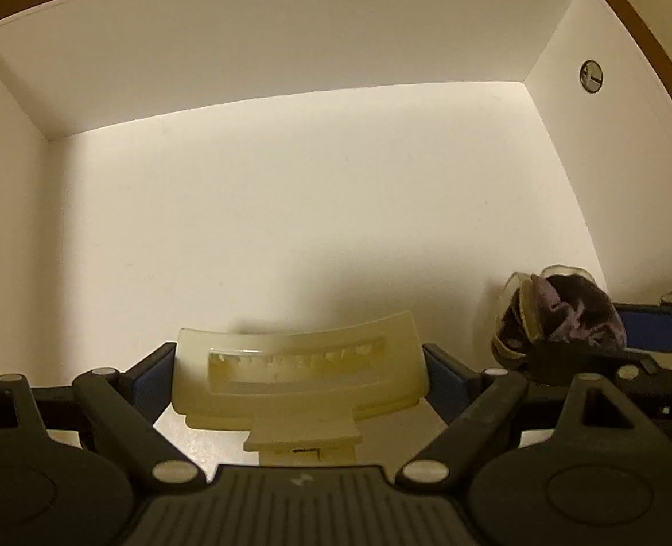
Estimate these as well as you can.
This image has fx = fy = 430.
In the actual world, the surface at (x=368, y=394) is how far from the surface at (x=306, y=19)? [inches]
7.0 inches

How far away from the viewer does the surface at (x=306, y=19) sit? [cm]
19.0 centimetres

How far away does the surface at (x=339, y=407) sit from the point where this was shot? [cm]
12.9 centimetres

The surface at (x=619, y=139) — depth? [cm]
19.8 centimetres

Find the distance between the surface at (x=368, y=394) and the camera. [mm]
130 millimetres

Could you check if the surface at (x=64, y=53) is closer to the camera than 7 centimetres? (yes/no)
no

